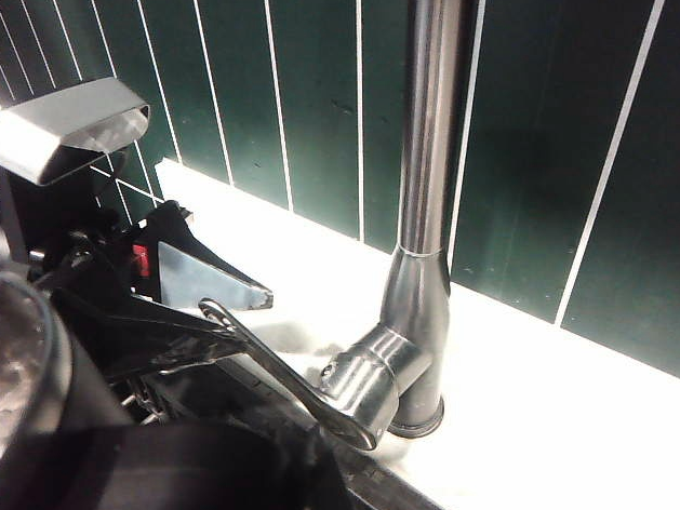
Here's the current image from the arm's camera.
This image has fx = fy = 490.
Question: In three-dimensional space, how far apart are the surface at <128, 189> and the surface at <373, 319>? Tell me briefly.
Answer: roughly 38 cm

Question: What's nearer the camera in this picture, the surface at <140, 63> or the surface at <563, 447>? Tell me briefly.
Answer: That's the surface at <563, 447>.

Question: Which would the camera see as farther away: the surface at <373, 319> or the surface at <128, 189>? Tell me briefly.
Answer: The surface at <128, 189> sits farther back.

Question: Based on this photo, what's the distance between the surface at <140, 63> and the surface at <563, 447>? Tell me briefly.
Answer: I get 46 cm.

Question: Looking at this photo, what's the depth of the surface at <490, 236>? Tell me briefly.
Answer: Its depth is about 31 cm.

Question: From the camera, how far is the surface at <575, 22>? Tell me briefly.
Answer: Roughly 23 cm from the viewpoint.

